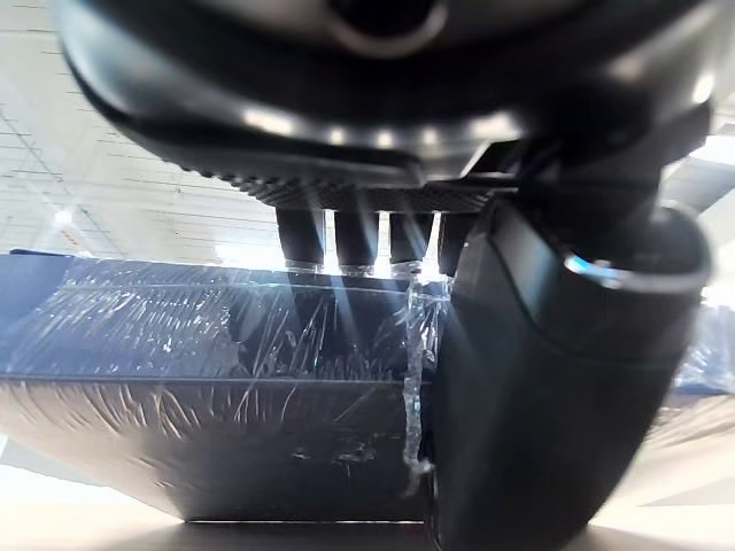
<question>Depth of point (x=71, y=532) from the viewer? Reply in plain English.</question>
<answer>The camera is 5.3 inches from point (x=71, y=532).</answer>
<question>Camera distance of point (x=480, y=92)? Reply in plain English.</question>
<answer>1.6 inches.</answer>
<question>Tell me the distance from the viewpoint to point (x=477, y=346). Reply in plain English.</question>
<answer>Approximately 2.1 inches.</answer>
